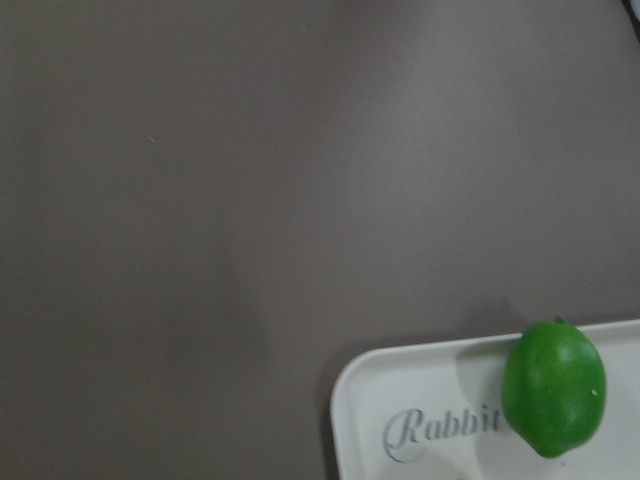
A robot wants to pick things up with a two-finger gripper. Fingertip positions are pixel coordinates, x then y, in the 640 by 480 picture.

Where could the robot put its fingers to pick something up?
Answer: [[529, 314], [560, 466]]

